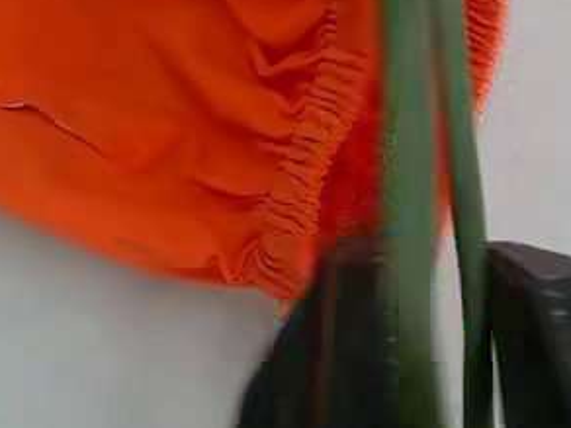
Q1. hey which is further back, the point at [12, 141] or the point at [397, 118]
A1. I think the point at [12, 141].

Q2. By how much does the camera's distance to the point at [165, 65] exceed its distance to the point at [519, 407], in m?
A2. 0.090 metres.

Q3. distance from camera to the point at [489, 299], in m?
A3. Approximately 0.085 metres.

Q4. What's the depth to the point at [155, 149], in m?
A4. Roughly 0.162 metres.

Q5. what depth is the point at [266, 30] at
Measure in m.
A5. 0.153 metres from the camera.

